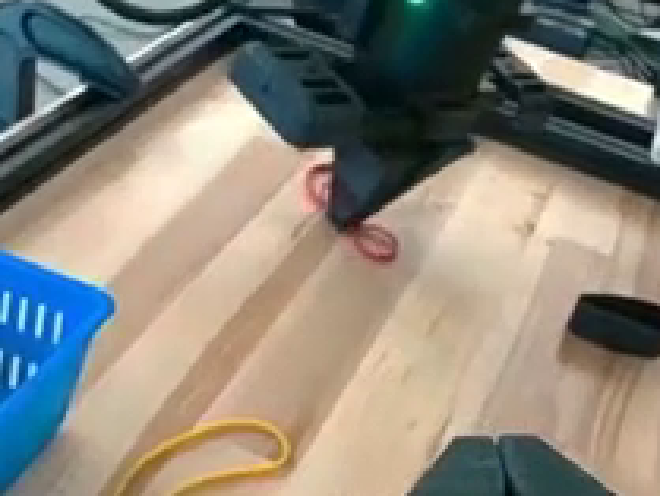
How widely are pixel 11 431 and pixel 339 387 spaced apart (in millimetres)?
151

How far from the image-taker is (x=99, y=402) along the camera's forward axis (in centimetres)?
40.3

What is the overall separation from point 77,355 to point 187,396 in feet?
0.227

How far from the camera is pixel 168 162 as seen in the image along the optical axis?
22.02 inches

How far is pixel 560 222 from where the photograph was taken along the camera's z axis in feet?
1.926

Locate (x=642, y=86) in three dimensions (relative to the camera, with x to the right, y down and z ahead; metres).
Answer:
(0.236, -0.121, 0.762)

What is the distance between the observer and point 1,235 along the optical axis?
1.576ft

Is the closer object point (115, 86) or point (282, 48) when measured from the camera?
point (282, 48)

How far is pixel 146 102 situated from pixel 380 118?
196 mm

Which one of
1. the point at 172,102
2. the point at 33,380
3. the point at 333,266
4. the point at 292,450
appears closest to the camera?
the point at 33,380

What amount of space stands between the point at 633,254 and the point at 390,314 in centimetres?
17.0

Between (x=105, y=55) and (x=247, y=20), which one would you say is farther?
(x=247, y=20)

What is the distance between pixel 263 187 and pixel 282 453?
0.196 metres

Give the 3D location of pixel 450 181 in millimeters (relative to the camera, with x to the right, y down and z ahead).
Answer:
(72, -38, 602)

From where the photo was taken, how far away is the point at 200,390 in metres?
0.418

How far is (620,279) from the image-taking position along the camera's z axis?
547mm

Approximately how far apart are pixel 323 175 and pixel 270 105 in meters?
0.153

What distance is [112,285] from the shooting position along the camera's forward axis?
18.29 inches

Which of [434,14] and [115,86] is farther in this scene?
[115,86]

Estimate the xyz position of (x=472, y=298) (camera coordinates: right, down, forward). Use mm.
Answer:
(72, 25, 507)

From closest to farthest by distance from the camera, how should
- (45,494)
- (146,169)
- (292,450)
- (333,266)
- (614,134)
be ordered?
(45,494), (292,450), (333,266), (146,169), (614,134)

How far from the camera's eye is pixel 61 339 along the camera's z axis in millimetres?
374

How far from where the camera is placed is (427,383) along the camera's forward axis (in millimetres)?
447
